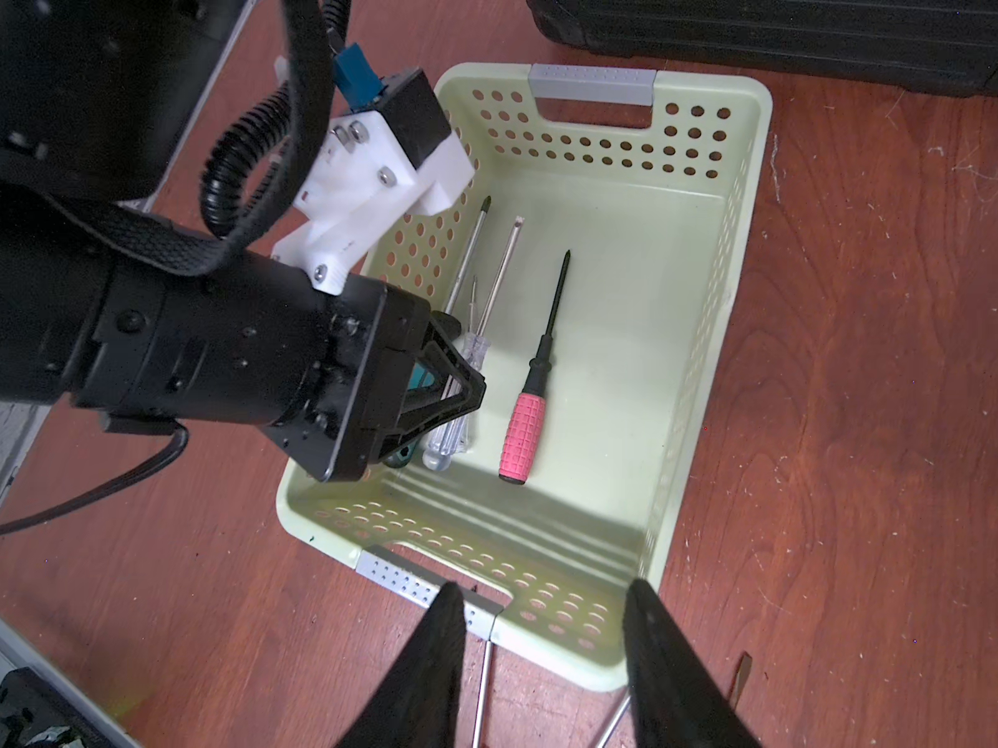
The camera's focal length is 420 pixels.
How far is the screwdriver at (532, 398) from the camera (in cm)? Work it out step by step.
Physical size ~ 15.6 cm
Edge pixels: (510, 482), (570, 258)
Apparent size = sqrt((570 - 510)**2 + (482 - 258)**2) = 232 px
Depth = focal length * physical size / apparent size = 420 * 15.6 / 232 = 28.2 cm
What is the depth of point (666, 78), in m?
0.242
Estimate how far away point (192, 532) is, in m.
0.348
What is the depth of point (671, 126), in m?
0.268
